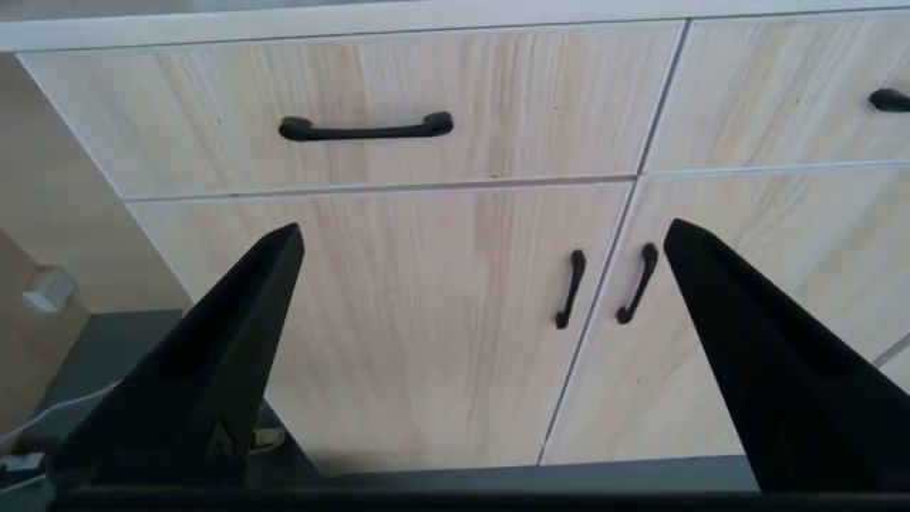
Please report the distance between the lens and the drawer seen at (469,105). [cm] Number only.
36.8

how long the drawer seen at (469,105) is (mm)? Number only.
464

